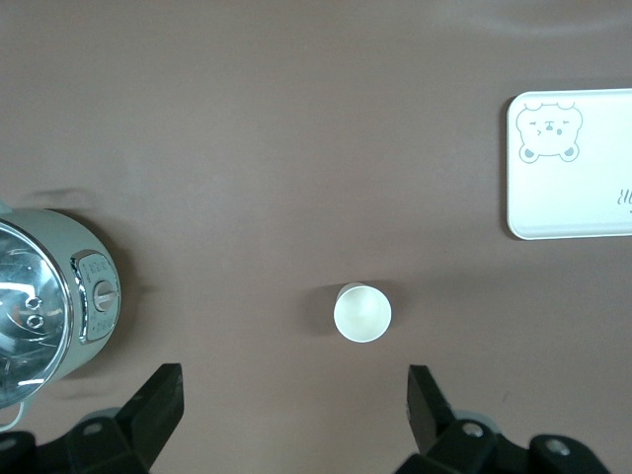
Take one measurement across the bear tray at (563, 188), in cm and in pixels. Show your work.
True size ≈ 22.2 cm
Edges: (568, 91), (568, 237)
Size in pixels = 237 - 91 = 146 px
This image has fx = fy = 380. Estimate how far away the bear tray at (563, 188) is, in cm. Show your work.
Depth = focal length · true size / size in pixels = 380 · 22.2 / 146 = 57.8 cm
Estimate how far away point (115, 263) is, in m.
0.583
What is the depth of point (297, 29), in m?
0.561
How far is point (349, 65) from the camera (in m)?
0.567
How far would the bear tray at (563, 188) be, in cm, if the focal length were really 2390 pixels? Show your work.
Depth = focal length · true size / size in pixels = 2390 · 22.2 / 146 = 363.4 cm
